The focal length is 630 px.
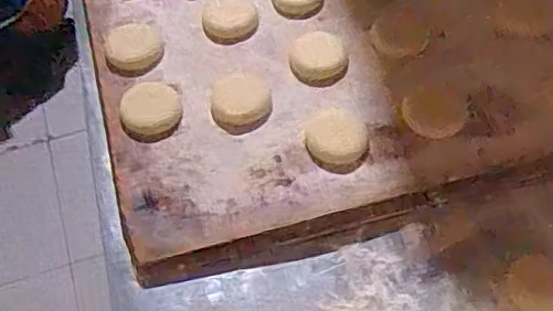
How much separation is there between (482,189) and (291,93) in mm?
206

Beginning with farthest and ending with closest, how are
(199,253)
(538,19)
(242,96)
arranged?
(538,19) → (242,96) → (199,253)

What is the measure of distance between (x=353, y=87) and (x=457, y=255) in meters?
0.197

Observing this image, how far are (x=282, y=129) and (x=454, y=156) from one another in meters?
0.167

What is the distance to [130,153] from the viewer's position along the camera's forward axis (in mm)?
605

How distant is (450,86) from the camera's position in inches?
25.74

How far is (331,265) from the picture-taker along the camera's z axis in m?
0.570

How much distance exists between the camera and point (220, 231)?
0.561 meters

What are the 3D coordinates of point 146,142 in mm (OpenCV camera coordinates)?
(-126, -12, 612)

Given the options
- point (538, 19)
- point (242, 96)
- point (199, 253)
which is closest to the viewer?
point (199, 253)

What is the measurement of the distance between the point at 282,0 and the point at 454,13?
0.195m

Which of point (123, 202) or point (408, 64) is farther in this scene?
point (408, 64)

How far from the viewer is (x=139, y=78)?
0.653 m

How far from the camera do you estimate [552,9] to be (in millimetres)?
721

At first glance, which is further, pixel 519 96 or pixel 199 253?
pixel 519 96

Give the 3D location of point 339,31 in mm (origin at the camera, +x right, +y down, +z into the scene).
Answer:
(69, -135, 690)

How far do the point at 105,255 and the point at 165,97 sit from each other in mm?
167

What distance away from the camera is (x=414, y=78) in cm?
65.8

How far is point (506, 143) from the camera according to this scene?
0.618 metres

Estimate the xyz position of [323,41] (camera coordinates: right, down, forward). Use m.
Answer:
(0.051, -0.123, 0.681)

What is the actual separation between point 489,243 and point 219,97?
29.3 centimetres

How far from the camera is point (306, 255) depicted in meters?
0.576

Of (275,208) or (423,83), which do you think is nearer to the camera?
(275,208)
